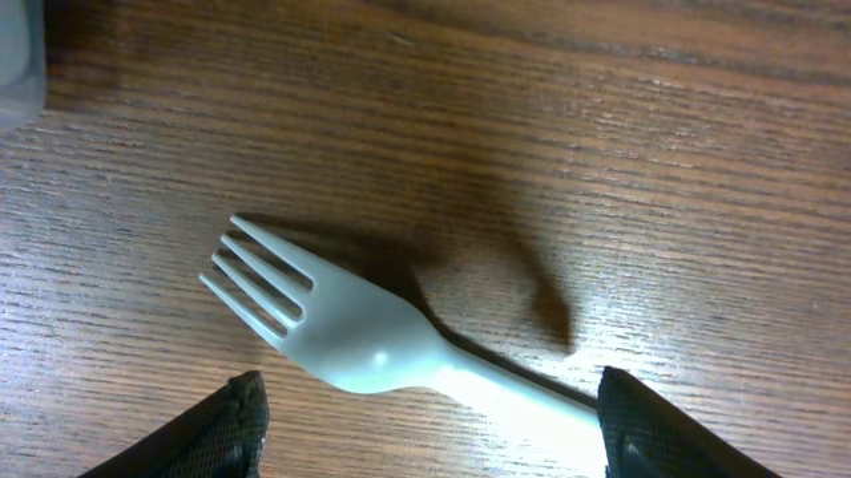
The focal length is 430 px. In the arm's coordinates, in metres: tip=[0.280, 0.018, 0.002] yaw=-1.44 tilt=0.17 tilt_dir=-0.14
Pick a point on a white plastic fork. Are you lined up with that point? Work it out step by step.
White plastic fork: pixel (364, 343)
Going straight down, the gripper lands at: (419, 381)
Error right in the image ≈ -0.013 m
Error up in the image ≈ 0.012 m
Image right, in the arm's axes = (cos(yaw), sin(yaw)) = (cos(-1.44), sin(-1.44)) = (0.130, -0.991)
Image up, in the arm's axes = (-sin(yaw), cos(yaw)) = (0.991, 0.130)
Move = error right * image right + error up * image up = -0.013 * (0.130, -0.991) + 0.012 * (0.991, 0.130) = (0.010, 0.014) m
Goal = tip + move = (0.280, 0.018) + (0.010, 0.014) = (0.290, 0.032) m
Distance to move = sqrt(0.010^2 + 0.014^2) = 0.017 m
Lined up (within 0.02 m)? 0.017 < 0.02, so yes
